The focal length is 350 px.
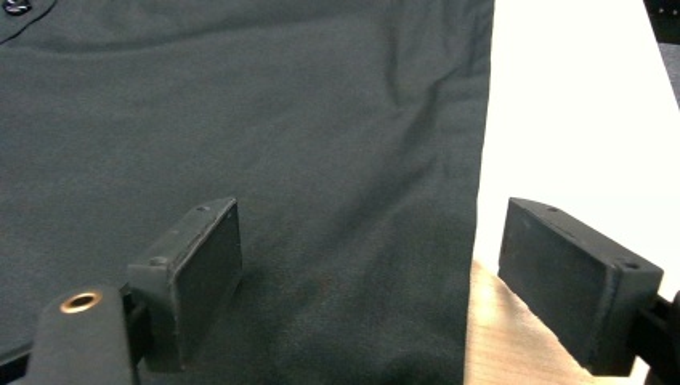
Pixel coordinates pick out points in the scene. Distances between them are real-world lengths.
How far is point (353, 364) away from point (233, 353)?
33 millimetres

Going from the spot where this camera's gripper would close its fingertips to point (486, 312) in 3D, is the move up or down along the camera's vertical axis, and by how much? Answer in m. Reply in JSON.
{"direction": "down", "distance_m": 0.029}

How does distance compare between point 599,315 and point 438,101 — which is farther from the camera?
point 438,101

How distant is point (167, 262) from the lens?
0.061 metres

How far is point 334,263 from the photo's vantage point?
10.9 centimetres

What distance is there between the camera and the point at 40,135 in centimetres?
13.4

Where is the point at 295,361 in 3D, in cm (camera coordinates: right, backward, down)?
(-1.2, -9.5, 4.7)

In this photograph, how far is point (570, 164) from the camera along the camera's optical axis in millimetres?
127

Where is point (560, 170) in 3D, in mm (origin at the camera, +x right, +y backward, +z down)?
(80, -126, -8)

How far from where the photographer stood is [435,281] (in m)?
0.105

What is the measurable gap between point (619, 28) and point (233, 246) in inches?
7.82

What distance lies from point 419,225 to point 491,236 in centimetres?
2.4

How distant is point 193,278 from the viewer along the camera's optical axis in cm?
6.6

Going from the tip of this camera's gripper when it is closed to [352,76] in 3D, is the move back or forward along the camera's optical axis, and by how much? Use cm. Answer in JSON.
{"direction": "forward", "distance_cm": 3.7}

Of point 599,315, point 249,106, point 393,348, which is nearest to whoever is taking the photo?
point 599,315

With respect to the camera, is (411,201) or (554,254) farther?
(411,201)

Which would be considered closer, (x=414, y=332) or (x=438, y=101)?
(x=414, y=332)

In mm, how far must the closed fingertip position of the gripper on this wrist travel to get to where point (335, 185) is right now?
17

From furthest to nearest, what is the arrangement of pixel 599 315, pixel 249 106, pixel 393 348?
1. pixel 249 106
2. pixel 393 348
3. pixel 599 315

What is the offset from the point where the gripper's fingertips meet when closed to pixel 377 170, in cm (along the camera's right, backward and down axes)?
(0.5, -1.3, -1.4)

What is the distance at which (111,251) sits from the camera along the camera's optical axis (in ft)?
0.366

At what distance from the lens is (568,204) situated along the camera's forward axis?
0.119 metres

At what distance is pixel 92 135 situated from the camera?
13.4 centimetres

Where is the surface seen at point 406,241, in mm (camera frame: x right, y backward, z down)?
(22, -112, 16)

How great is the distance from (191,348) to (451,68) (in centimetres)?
14.1

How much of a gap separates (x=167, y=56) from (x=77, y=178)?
2.60 inches

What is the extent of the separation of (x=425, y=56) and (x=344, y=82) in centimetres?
4.0
